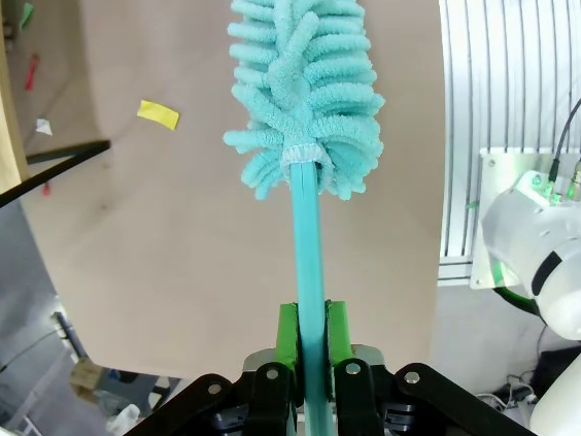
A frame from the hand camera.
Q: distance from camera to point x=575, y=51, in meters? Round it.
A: 0.42
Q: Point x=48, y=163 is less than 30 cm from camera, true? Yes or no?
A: No.
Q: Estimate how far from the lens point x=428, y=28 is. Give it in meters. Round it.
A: 0.33
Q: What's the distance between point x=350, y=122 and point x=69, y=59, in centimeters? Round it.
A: 43
